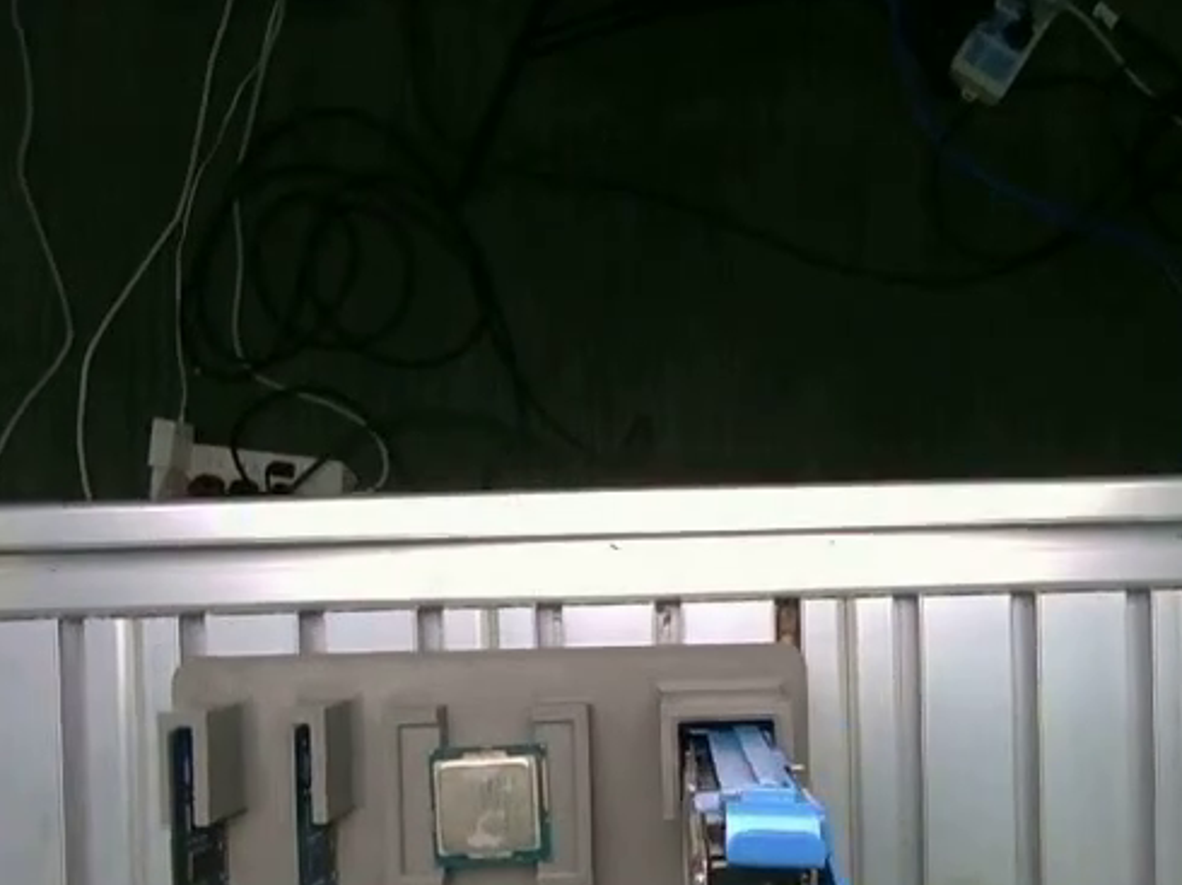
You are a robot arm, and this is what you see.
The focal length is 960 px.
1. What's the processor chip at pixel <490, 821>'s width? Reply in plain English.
Edge to edge, the processor chip at pixel <490, 821> spans 0.03 m.
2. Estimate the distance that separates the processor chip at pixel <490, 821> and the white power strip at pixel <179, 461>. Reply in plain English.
Taking depth into account, the processor chip at pixel <490, 821> and the white power strip at pixel <179, 461> are 1.02 m apart.
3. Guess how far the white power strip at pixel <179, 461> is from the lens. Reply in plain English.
Measured from the camera, the white power strip at pixel <179, 461> is 1.12 m away.
